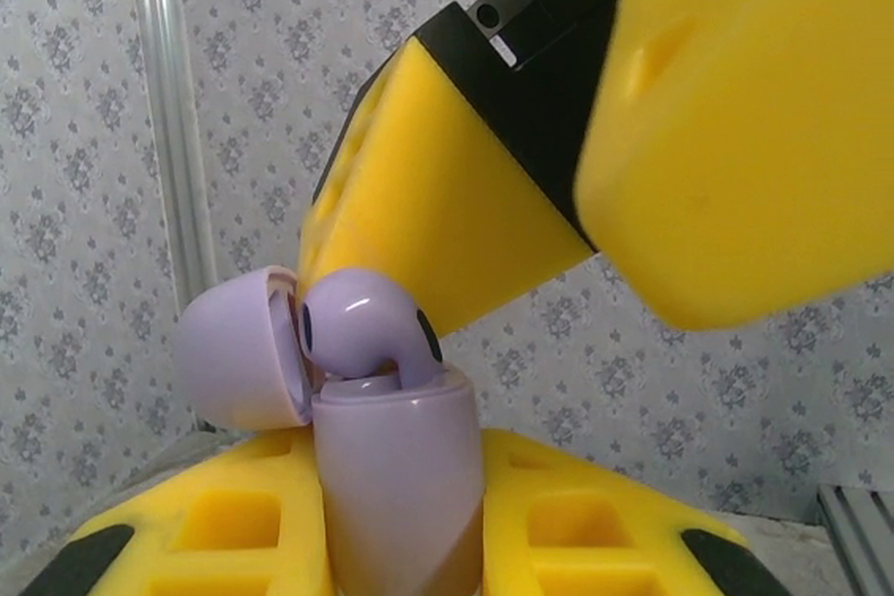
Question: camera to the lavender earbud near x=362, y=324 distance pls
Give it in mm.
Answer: 71 millimeters

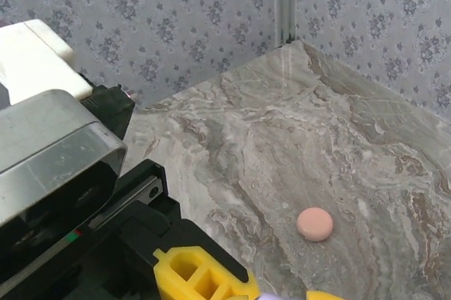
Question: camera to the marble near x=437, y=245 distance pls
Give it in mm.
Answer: 449 millimeters

